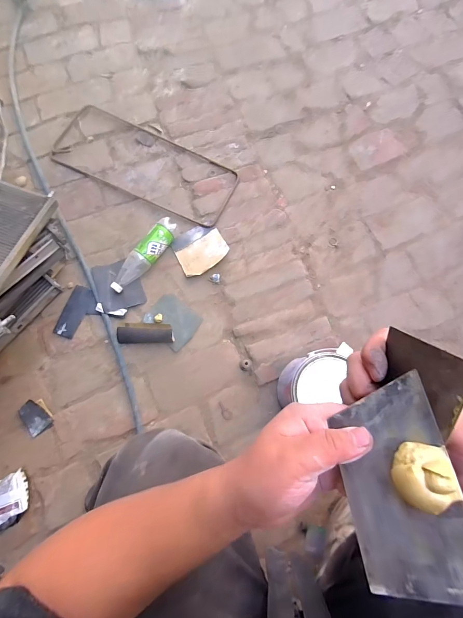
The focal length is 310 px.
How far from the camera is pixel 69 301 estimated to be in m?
0.825

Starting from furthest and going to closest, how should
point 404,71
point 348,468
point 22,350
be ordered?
point 404,71 → point 22,350 → point 348,468

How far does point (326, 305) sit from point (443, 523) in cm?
65.2

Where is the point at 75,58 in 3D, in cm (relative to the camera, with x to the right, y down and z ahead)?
(-51.7, -82.8, 102.9)

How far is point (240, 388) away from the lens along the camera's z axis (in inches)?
30.29

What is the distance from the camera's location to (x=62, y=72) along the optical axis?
40.01 inches

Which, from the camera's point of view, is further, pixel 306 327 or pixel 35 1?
pixel 35 1

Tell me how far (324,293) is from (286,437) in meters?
0.646

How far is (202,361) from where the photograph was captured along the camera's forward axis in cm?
78.7

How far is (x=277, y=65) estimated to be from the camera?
3.406 ft

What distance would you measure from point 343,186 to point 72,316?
0.844m

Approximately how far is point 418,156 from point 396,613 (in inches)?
42.62

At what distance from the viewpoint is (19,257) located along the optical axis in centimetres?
62.1

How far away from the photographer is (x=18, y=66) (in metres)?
1.017

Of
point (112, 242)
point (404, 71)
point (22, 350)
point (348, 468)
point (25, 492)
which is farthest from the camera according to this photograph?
point (404, 71)

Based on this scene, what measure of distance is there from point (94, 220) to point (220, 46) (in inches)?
29.62

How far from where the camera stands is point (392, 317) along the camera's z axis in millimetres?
815

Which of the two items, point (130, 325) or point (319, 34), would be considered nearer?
point (130, 325)

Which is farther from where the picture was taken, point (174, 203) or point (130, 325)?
point (174, 203)

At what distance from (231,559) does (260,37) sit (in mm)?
1429

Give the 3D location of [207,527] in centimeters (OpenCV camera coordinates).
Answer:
(-2.0, 18.1, 25.8)

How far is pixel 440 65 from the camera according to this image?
1.025 meters

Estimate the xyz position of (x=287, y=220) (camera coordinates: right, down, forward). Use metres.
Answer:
(0.160, -0.251, 0.880)
